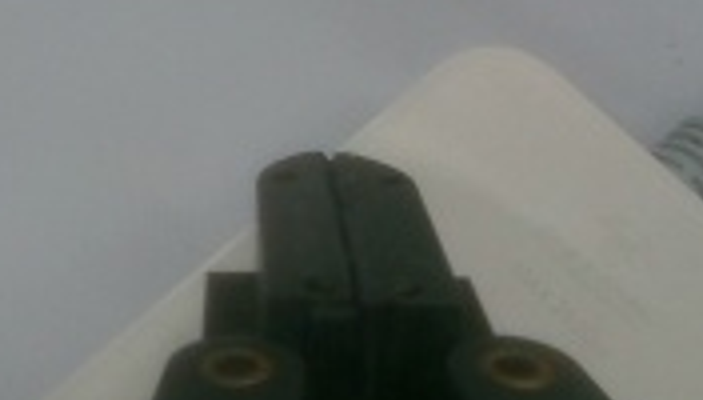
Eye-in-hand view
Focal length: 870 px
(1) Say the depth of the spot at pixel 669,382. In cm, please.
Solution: Its depth is about 11.5 cm.
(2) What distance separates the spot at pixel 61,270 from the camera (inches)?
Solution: It's roughly 5.6 in from the lens.
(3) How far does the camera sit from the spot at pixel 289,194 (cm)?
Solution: Looks like 9.5 cm.
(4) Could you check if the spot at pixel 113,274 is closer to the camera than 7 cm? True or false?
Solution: False
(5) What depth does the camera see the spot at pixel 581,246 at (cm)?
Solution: Estimated at 12.0 cm.
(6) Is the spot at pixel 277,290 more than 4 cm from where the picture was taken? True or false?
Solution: True
